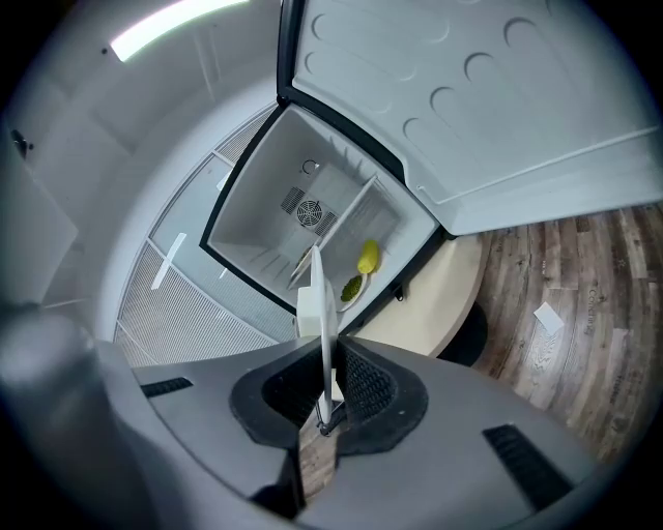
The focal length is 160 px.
Which of these is closer to the viewer: the spot at pixel (422,246) or the spot at pixel (387,297)?
Options: the spot at pixel (422,246) | the spot at pixel (387,297)
the spot at pixel (422,246)

Which of these is closer to the viewer: the spot at pixel (211,326) or the spot at pixel (392,283)?
Options: the spot at pixel (211,326) | the spot at pixel (392,283)
the spot at pixel (392,283)

Depth estimate for the spot at pixel (378,270), please.
Options: 41 cm | 19 cm | 4 cm | 9 cm
41 cm

Tell me how far into the scene the spot at pixel (280,182) sits, measured from the camera.
Options: 32 cm | 47 cm | 68 cm
47 cm

